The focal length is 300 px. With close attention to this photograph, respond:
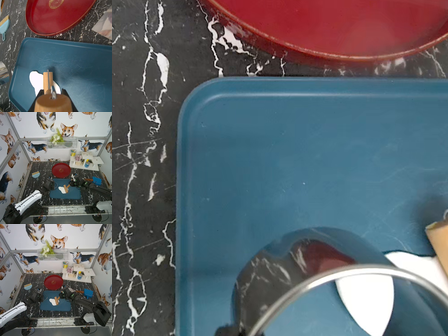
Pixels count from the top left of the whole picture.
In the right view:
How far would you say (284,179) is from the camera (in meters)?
0.215

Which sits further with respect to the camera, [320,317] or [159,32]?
[159,32]

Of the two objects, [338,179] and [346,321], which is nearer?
[346,321]

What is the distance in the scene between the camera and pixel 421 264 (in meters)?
0.219

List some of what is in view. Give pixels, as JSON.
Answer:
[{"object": "shiny metal ring cutter", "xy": [357, 328]}]

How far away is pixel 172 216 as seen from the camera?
0.642ft

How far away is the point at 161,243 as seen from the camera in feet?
0.623

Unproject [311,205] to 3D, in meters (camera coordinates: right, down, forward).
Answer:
(0.020, 0.025, 0.215)

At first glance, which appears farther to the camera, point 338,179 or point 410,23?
point 410,23

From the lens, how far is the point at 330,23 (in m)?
0.261

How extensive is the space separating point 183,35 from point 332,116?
0.424 ft

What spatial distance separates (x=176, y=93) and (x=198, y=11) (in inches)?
2.76

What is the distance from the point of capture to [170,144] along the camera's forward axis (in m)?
0.207

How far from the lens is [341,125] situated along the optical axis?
236 millimetres

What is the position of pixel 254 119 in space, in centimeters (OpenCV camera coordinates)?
(-2.0, -3.4, 22.2)

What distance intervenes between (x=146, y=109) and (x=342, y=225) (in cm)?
15.8

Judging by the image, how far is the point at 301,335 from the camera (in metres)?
0.192

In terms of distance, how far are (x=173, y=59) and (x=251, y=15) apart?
0.073m
